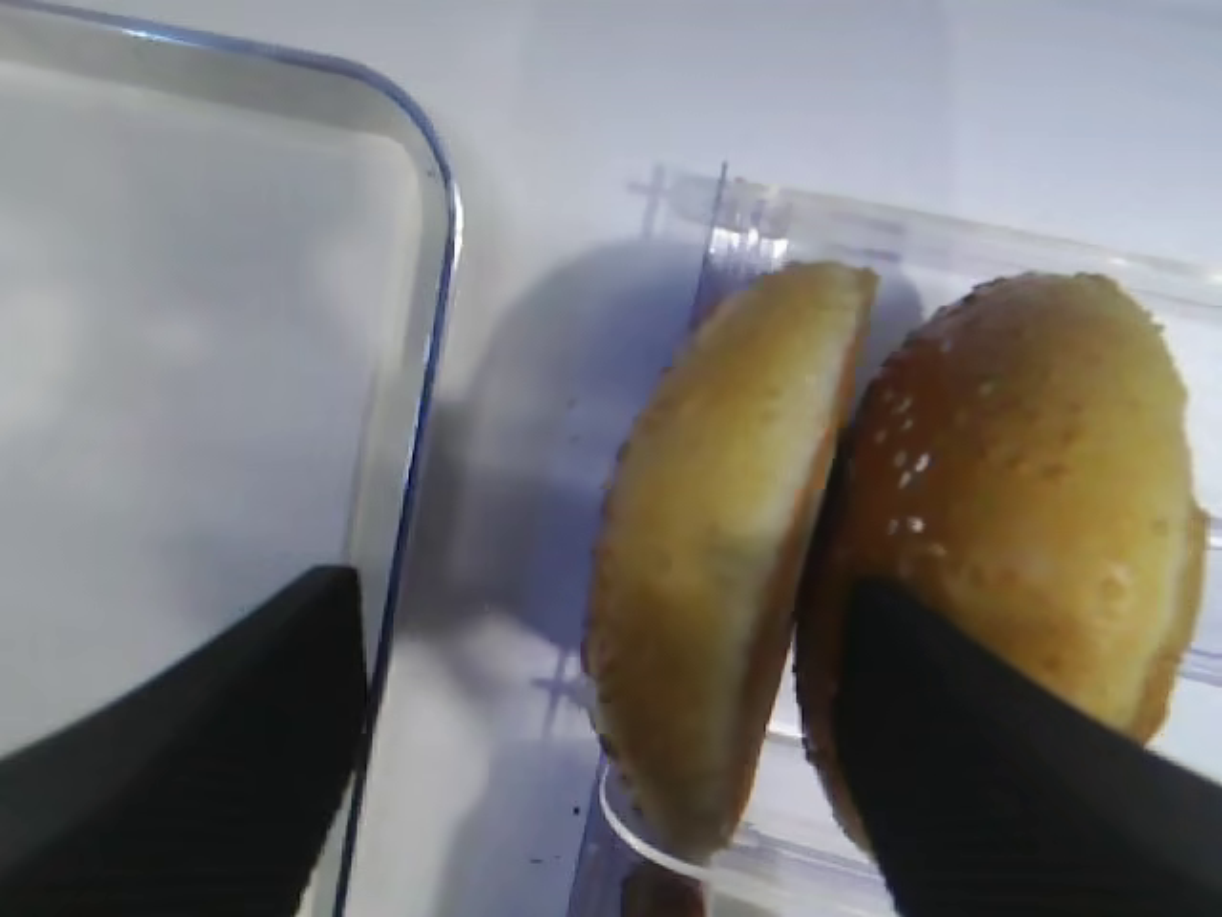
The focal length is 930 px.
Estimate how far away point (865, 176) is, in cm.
19.9
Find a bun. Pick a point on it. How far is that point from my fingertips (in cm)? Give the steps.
Where the fingertips would meet: pixel (612, 621), depth ≈ 12.2 cm
Bun: pixel (718, 482), depth ≈ 11.5 cm
Ahead = object depth − fingertip depth = 11.5 − 12.2 = -0.7 cm
Right of the fingertips ≈ 1.3 cm
Down from the fingertips ≈ -1.9 cm
Distance = √(ahead² + right² + down²) = √((-0.7)² + 1.3² + (-1.9)²) = 2.4 cm
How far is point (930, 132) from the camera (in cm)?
19.6
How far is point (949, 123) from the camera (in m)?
0.195
